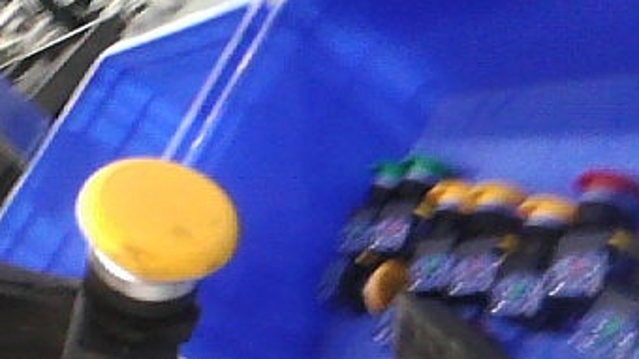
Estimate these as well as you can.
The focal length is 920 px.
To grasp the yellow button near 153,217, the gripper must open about 3.6 centimeters.
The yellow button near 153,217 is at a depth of 20.5 centimeters.
